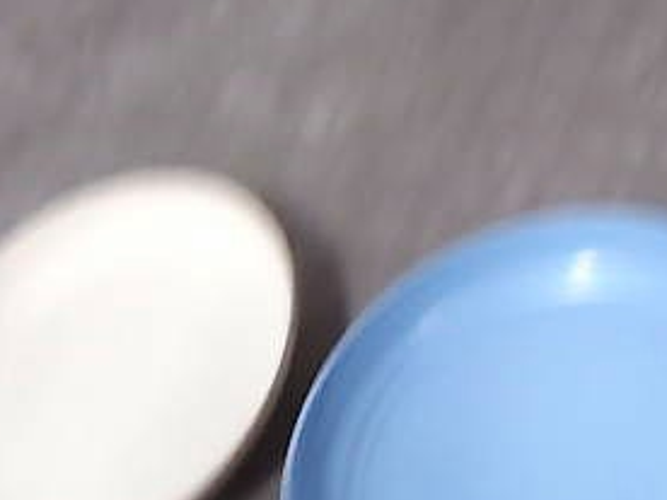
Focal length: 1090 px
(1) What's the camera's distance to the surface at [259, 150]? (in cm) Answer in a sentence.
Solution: The distance from the camera to the surface at [259, 150] is 56 cm.
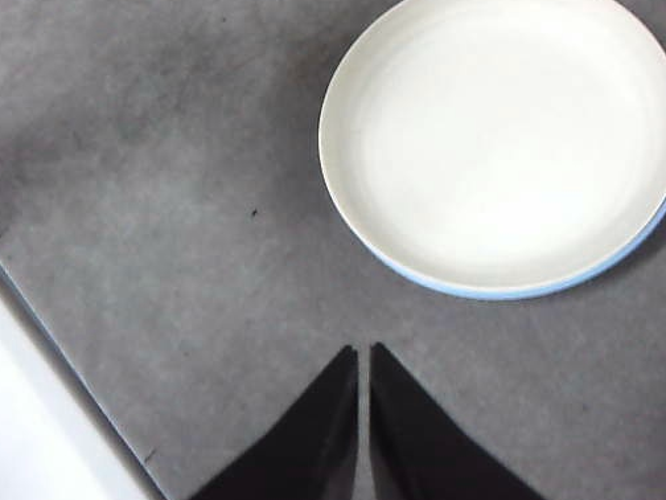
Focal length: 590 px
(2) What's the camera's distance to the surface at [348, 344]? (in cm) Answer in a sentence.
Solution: The distance from the camera to the surface at [348, 344] is 35 cm.
